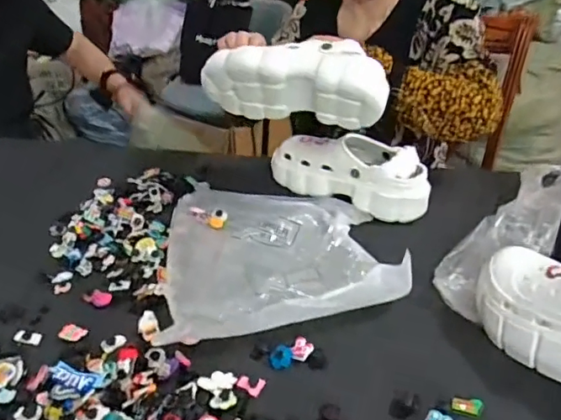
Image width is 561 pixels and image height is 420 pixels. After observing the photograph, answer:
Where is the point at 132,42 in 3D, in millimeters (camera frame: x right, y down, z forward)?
(-752, -852, 2684)

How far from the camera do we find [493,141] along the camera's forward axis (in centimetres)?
129.7

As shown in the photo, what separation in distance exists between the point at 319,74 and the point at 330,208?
20.7 centimetres

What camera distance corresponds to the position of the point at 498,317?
22.26 inches

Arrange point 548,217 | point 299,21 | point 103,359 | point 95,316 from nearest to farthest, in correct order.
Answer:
point 103,359
point 95,316
point 548,217
point 299,21

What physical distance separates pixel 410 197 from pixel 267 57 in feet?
0.959

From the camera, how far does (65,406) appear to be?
522 mm

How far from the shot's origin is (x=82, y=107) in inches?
104.47

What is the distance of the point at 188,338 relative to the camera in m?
0.592

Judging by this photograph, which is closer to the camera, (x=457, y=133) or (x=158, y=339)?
(x=158, y=339)

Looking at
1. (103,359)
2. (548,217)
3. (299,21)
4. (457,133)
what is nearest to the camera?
(103,359)

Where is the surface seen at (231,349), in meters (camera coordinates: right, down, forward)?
(-0.054, 0.154, 0.587)

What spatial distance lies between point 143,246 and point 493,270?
463mm

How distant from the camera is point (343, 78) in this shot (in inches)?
27.89

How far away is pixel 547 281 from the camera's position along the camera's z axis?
0.530m

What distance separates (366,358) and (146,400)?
231 millimetres

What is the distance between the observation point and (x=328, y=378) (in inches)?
21.74

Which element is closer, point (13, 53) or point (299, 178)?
point (299, 178)

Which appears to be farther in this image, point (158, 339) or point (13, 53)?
point (13, 53)

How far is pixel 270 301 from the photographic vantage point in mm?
575

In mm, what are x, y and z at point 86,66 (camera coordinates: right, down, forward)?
(-531, -392, 1445)

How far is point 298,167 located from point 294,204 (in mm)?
68

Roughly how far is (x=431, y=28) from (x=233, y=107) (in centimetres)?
38.4
